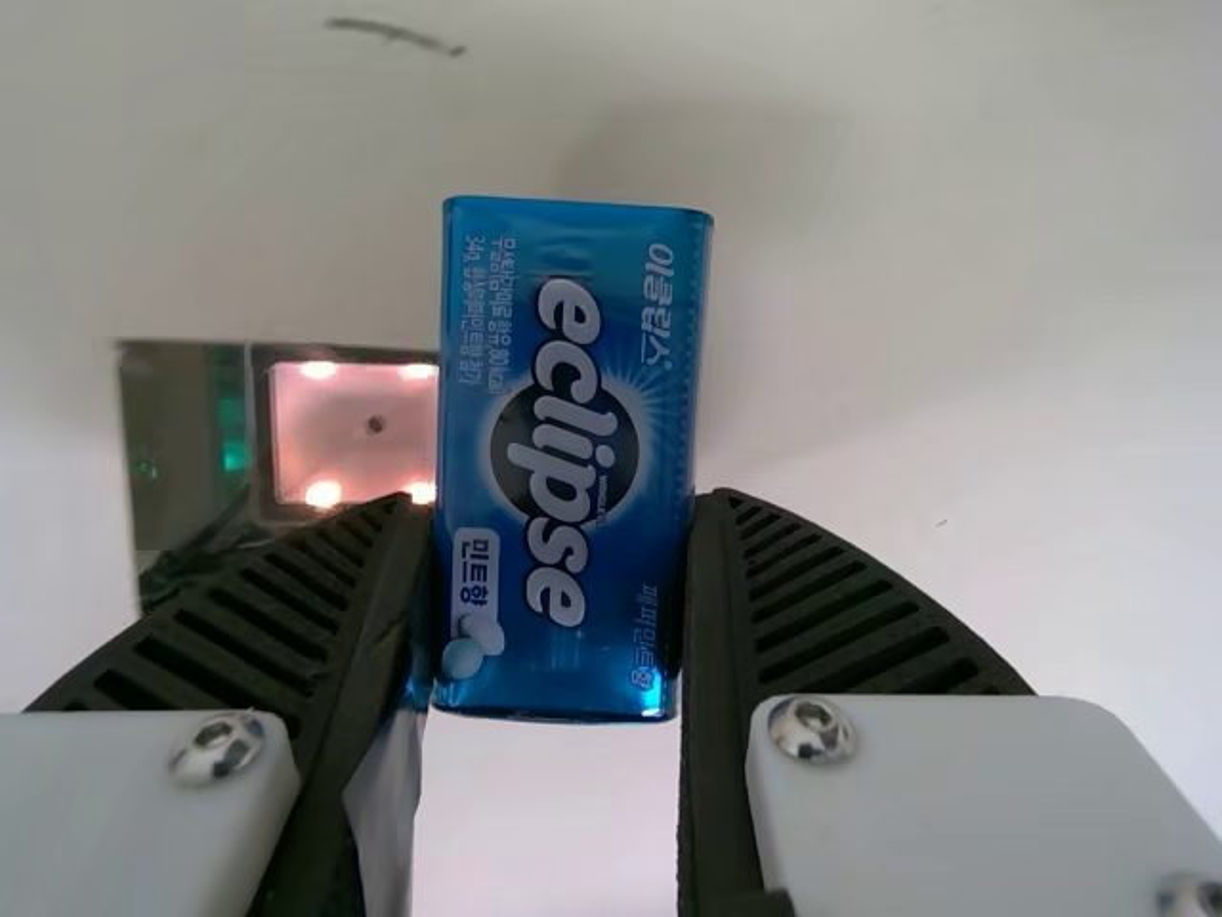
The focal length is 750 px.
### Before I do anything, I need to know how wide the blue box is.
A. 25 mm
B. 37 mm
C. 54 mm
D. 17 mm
B

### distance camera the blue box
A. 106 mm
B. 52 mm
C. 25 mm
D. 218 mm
A

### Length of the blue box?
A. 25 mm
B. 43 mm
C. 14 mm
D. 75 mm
D

